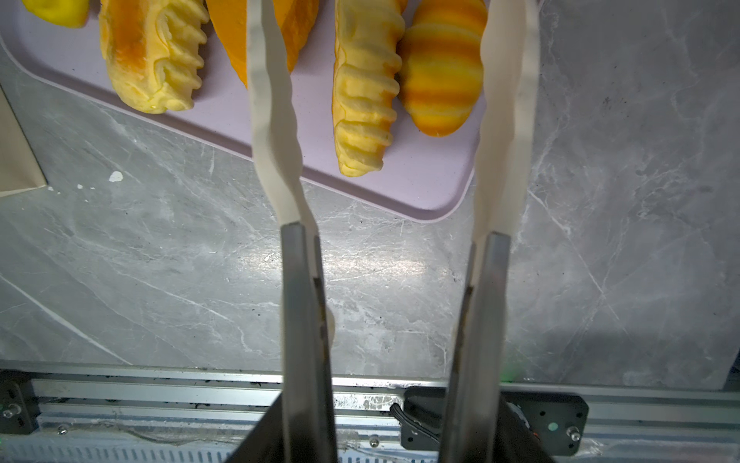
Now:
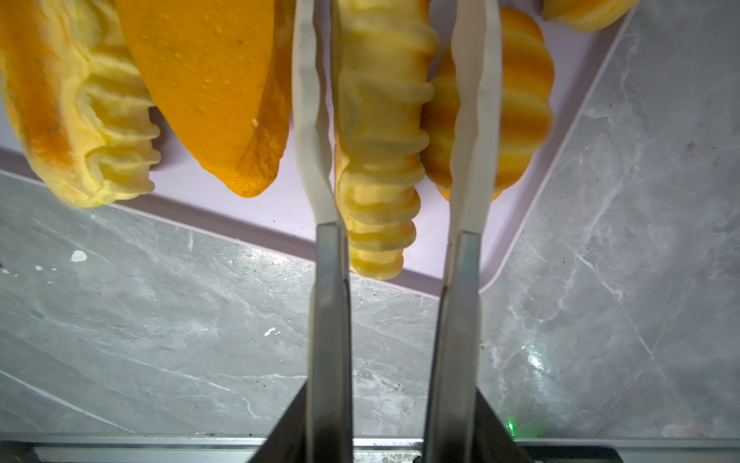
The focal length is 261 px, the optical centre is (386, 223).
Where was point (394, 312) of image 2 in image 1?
[378, 241]
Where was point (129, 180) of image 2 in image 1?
[179, 89]
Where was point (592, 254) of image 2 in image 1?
[542, 191]
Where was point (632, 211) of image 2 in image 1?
[569, 153]
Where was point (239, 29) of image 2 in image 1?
out of view
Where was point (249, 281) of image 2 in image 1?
[256, 206]
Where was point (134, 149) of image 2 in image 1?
[187, 67]
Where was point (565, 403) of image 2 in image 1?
[532, 344]
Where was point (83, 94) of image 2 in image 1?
[162, 15]
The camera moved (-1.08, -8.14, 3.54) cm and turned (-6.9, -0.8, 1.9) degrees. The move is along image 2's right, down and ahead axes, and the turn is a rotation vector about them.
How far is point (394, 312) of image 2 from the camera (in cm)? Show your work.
In image 1: (378, 241)
Lens distortion: small
Corrected for the turn = (378, 241) rotated by (6.9, 0.8, -1.9) degrees = (382, 210)
Parallax in y = 210 - 312 = -102 px
Pixels from centre = 210 - 223 = -13 px
Depth = (focal length · move down - pixels from centre · move ahead) / parallax = (261 · (-8.14) - (-13) · 3.54) / (-102) = (-2124.54 - (-46.02)) / (-102) = -2078.52 / (-102) = 20.4 cm
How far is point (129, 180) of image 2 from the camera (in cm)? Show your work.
In image 1: (179, 89)
Lens distortion: small, but non-square pixels can throw off triangulation
Estimated depth ≈ 13.3 cm
